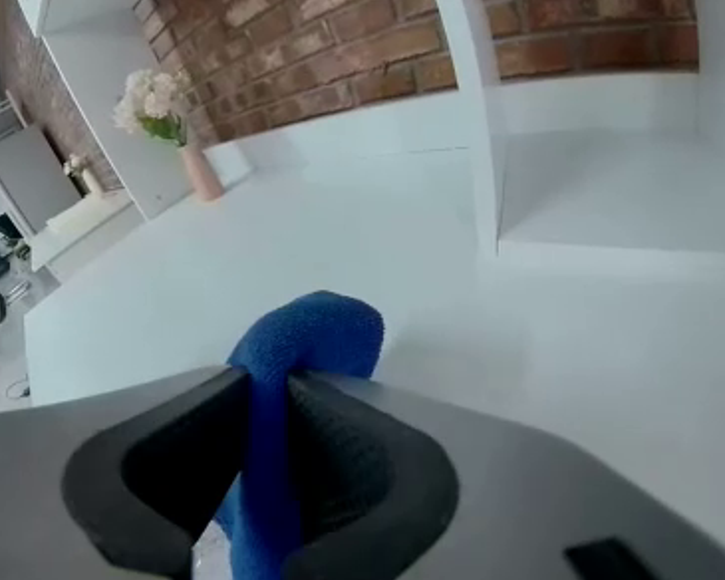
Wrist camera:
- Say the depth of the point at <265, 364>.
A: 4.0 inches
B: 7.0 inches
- A: 4.0 inches
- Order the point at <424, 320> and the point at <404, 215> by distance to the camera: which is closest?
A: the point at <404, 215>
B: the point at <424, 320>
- B: the point at <424, 320>
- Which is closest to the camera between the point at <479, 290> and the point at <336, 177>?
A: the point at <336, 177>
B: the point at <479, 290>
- B: the point at <479, 290>
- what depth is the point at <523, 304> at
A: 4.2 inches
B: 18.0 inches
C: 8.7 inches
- C: 8.7 inches
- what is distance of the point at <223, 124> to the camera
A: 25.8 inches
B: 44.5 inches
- A: 25.8 inches
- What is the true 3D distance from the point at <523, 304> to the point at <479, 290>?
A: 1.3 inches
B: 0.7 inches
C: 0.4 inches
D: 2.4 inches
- A: 1.3 inches
